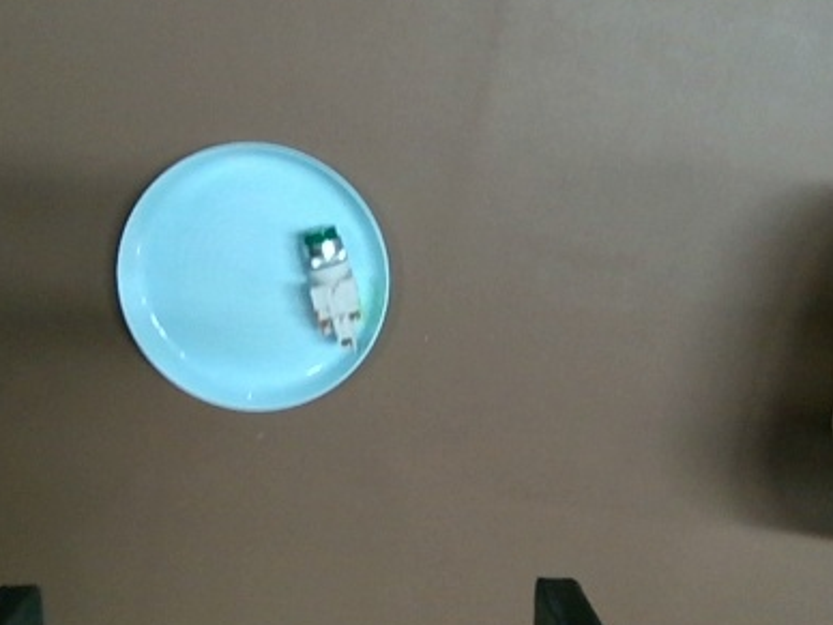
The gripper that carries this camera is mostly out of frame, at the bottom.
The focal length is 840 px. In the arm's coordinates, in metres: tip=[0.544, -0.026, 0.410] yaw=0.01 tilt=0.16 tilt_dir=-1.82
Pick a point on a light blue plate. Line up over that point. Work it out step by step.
Light blue plate: at (213, 260)
Where the gripper would land: (355, 232)
Error right in the image ≈ -0.097 m
Error up in the image ≈ -0.019 m
Image right, in the arm's axes = (cos(yaw), sin(yaw)) = (cos(0.01), sin(0.01)) = (1.000, 0.010)
Image up, in the arm's axes = (-sin(yaw), cos(yaw)) = (-0.010, 1.000)
Move = error right × image right + error up × image up = -0.097 × (1.000, 0.010) + (-0.019) × (-0.010, 1.000) = (-0.097, -0.020) m
Target = tip + move = (0.544, -0.026) + (-0.097, -0.020) = (0.447, -0.046) m
Length of the move = √((-0.097)² + (-0.020)²) = 0.099 m
Lined up to begin with (within 0.02 m)? 0.099 ≥ 0.02, so no
